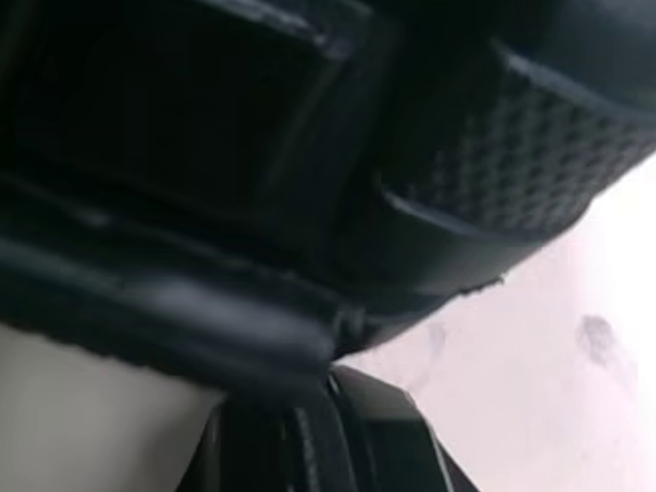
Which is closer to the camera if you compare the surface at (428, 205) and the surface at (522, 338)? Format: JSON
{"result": "surface at (428, 205)"}
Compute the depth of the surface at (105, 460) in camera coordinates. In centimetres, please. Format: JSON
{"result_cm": 7.6}
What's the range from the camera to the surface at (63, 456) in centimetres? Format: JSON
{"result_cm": 7.5}
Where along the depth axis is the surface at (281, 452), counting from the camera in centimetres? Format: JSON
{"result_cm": 7.0}
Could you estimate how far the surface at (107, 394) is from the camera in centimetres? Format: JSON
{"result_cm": 7.9}
